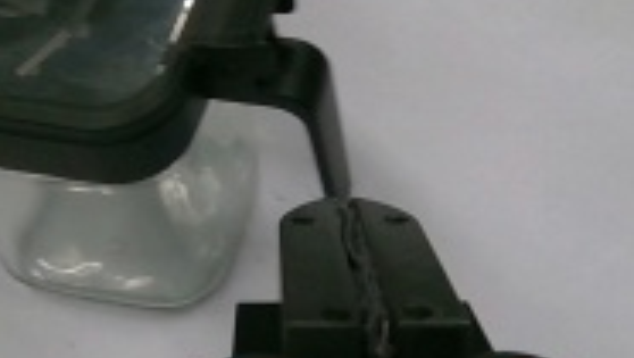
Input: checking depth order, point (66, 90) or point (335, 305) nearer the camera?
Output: point (335, 305)
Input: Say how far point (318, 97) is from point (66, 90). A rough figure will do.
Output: 6 cm
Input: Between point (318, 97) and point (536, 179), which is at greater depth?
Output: point (536, 179)
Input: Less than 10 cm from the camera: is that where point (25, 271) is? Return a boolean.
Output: false
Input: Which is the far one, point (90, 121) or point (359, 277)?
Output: point (90, 121)
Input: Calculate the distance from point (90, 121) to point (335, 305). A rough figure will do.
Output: 9 cm
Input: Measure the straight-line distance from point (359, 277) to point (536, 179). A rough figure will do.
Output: 17 cm
